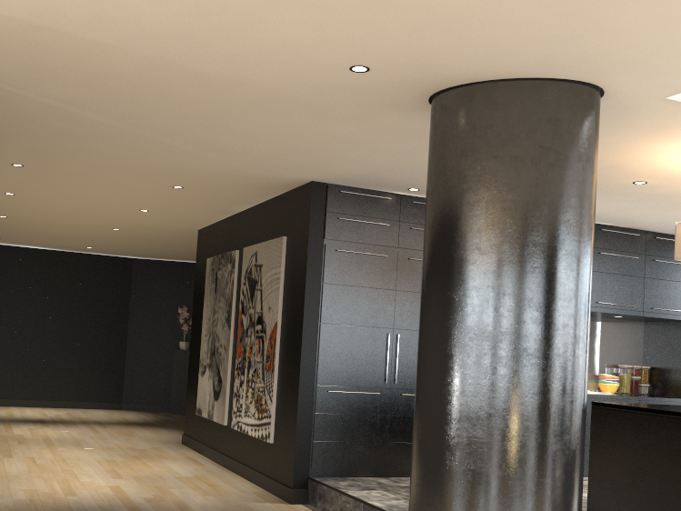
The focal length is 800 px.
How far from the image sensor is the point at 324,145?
570 centimetres

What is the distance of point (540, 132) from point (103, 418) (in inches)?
392

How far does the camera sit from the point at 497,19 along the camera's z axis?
3.49 meters

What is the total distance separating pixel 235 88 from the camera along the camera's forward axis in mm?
4566

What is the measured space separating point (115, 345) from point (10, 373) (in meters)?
1.81

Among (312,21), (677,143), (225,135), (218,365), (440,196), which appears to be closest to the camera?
(312,21)

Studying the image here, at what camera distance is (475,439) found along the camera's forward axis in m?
4.02

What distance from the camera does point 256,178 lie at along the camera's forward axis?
6951 millimetres

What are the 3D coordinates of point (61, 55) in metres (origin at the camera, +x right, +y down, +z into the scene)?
(-1.45, -1.04, 4.17)

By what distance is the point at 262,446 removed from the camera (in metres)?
7.34

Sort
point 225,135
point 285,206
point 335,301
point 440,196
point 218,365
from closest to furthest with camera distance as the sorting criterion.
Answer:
point 440,196, point 225,135, point 335,301, point 285,206, point 218,365

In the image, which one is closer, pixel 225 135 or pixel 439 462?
pixel 439 462

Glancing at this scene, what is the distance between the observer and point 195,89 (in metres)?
4.62

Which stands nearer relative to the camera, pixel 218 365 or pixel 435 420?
pixel 435 420

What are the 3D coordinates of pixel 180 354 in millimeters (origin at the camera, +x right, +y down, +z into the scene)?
(-2827, 1741, 13978)

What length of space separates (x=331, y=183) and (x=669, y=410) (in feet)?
10.8

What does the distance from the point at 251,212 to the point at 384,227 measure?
1782mm

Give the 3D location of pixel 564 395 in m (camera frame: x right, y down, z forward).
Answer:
(1.11, 0.70, 4.01)

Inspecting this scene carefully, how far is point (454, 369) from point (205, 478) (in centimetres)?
415

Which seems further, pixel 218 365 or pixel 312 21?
pixel 218 365

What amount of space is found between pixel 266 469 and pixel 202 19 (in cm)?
464

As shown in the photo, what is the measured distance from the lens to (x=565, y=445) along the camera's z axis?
399 centimetres

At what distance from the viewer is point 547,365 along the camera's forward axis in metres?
4.01
